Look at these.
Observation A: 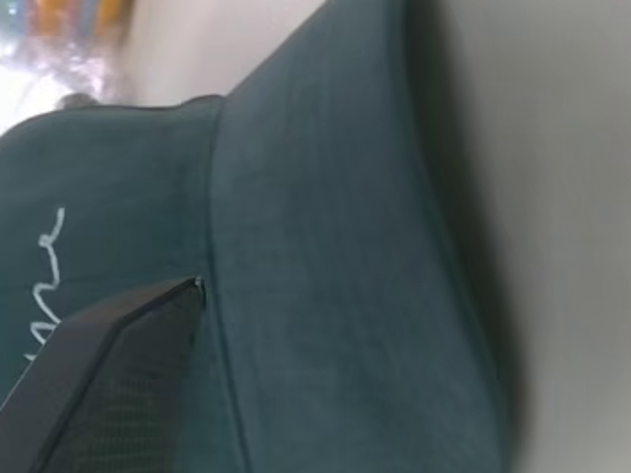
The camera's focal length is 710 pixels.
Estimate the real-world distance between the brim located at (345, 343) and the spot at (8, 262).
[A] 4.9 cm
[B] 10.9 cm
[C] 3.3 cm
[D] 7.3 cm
B

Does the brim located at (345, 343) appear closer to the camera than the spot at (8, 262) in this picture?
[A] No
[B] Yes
B

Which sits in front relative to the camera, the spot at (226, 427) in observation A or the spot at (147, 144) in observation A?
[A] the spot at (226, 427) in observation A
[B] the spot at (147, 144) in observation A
A

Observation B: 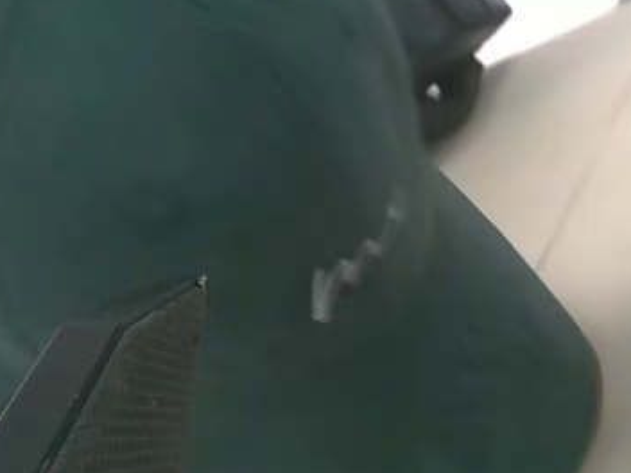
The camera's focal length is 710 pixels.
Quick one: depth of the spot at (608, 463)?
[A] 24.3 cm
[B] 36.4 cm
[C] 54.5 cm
A

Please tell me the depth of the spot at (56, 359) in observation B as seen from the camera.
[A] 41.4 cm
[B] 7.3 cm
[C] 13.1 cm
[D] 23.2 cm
B

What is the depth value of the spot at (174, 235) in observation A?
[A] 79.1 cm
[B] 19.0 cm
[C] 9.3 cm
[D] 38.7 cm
B

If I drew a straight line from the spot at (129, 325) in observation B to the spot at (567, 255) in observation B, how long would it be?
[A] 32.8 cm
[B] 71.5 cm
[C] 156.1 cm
A

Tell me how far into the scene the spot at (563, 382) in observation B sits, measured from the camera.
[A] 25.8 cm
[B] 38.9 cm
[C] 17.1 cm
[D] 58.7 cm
A

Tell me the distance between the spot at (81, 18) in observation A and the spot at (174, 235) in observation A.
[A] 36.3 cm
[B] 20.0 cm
A

